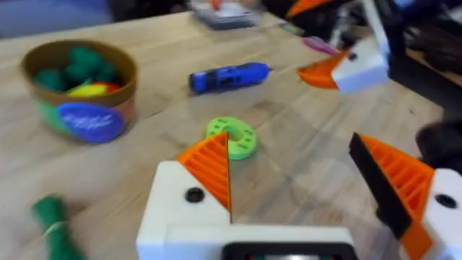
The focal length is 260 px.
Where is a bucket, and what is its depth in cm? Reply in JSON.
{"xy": [92, 118], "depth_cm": 33.8}
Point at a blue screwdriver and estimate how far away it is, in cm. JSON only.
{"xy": [224, 79], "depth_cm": 53.9}
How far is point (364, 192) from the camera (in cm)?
46.6
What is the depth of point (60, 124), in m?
0.343
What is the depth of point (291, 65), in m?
0.745
